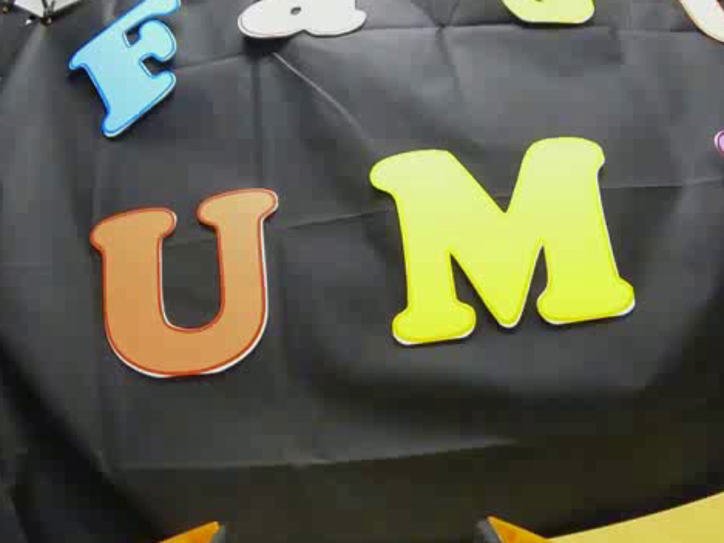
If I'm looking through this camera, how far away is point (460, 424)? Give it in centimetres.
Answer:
58.2 centimetres.
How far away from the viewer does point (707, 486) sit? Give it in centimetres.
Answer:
55.1 centimetres.
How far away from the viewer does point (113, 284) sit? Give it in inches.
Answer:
26.4 inches.
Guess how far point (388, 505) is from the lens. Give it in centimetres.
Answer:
56.9 centimetres.
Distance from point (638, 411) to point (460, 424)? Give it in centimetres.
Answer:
25.6 centimetres.
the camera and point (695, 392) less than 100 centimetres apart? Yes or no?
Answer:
Yes.
